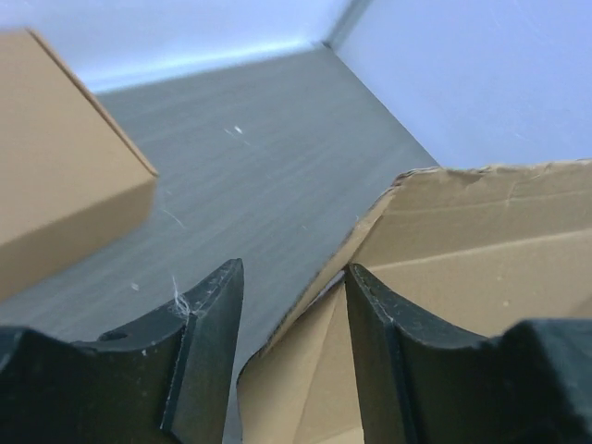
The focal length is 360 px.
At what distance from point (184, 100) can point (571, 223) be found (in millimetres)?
434

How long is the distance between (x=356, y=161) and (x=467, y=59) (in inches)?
12.55

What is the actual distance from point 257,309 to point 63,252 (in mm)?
180

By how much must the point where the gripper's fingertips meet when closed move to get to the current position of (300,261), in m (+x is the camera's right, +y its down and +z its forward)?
(0.007, 0.028, 0.280)

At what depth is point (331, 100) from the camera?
2.189 feet

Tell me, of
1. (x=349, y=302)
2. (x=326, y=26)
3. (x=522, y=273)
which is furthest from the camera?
(x=326, y=26)

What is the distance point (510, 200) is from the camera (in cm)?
16.0

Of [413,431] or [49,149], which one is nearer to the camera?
[413,431]

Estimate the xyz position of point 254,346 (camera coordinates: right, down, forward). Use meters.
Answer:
(-0.040, 0.118, 0.347)

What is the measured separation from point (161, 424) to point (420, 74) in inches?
31.82

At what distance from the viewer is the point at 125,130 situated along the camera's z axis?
398 mm

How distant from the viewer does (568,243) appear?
0.208 meters

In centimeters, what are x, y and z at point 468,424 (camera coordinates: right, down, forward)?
(2.4, 2.8, 5.0)

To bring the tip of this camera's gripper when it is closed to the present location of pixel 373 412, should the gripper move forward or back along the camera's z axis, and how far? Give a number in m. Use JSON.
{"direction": "back", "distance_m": 0.056}

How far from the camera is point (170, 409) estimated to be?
0.066 metres

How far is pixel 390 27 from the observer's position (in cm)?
73.6

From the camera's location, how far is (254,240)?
0.412 meters

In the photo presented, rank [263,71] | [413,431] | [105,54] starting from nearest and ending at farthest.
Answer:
[413,431] → [105,54] → [263,71]

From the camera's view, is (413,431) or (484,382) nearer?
(484,382)

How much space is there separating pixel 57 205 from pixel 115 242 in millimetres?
77

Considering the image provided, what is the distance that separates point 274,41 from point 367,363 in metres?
0.655

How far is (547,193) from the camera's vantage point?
0.166 metres

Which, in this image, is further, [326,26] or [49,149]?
[326,26]

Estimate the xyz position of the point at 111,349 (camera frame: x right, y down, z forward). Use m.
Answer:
(-0.024, 0.016, 0.046)

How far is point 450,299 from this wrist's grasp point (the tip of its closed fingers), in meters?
0.100

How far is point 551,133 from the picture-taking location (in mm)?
663

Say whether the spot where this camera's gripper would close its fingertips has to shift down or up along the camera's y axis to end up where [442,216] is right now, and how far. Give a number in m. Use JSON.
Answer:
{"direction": "up", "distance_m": 0.020}
